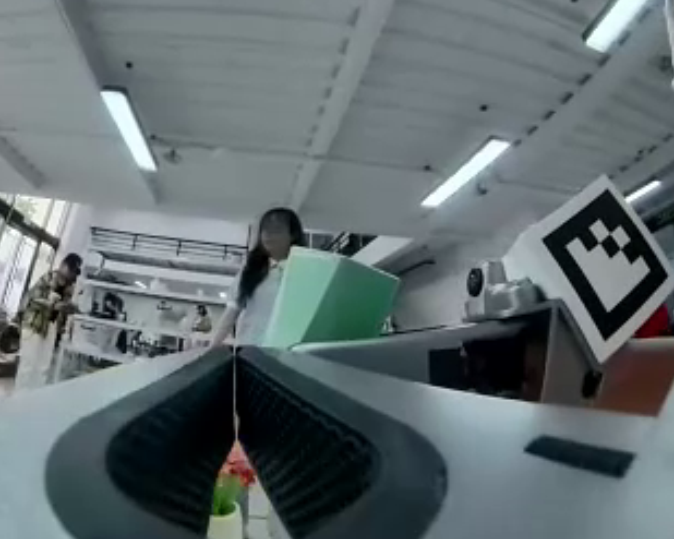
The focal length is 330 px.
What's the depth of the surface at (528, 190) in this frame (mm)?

4291 mm.

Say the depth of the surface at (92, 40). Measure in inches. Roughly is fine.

60 in.

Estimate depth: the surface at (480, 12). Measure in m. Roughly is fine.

1.79 m.

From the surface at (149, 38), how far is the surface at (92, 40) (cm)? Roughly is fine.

44 cm.

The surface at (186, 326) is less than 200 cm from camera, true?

Nope.

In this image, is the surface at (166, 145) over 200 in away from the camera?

Nope.

